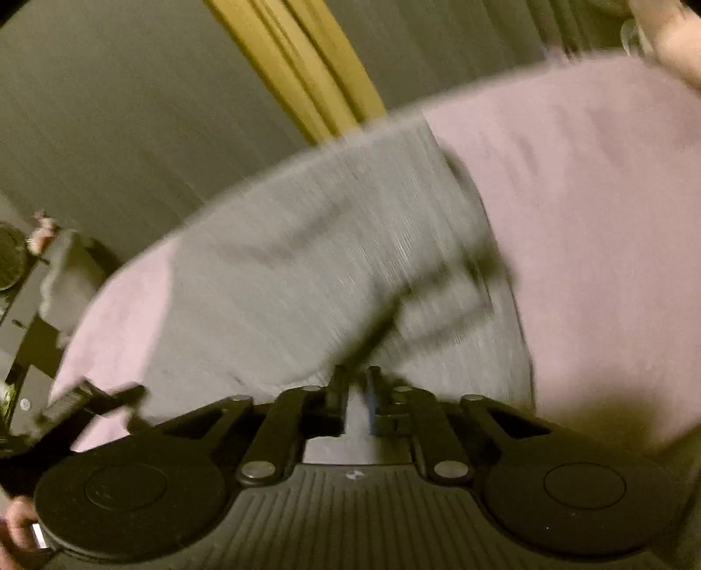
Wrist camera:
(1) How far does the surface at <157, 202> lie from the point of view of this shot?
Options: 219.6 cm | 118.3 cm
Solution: 118.3 cm
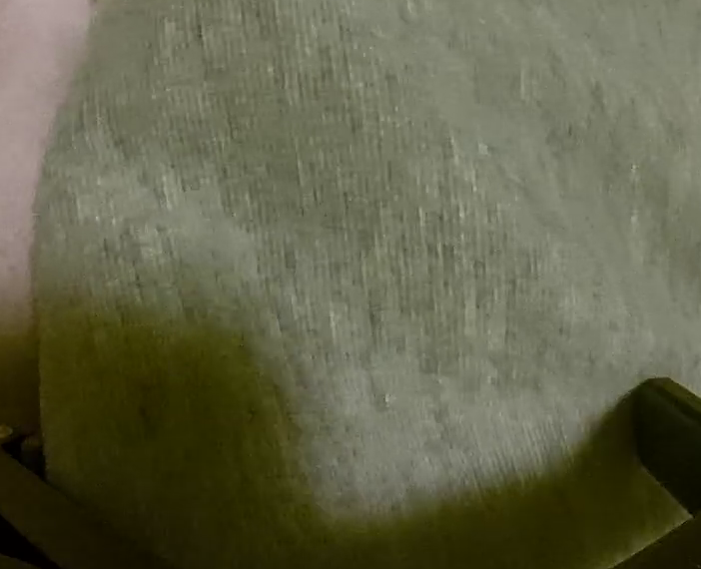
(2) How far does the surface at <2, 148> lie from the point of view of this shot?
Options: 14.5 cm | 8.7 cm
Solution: 14.5 cm
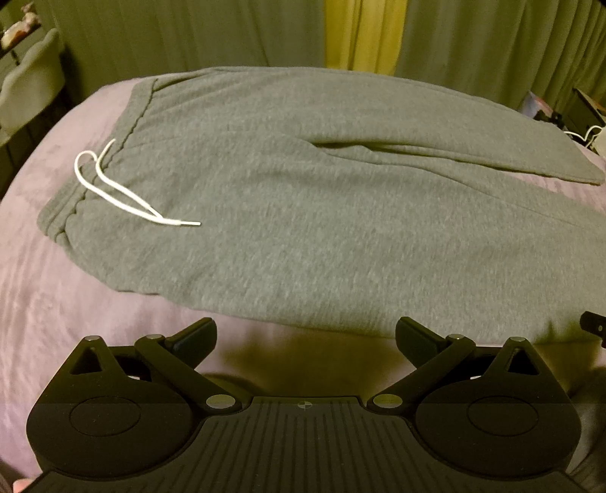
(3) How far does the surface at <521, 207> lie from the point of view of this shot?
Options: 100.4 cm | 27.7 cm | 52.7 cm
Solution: 27.7 cm
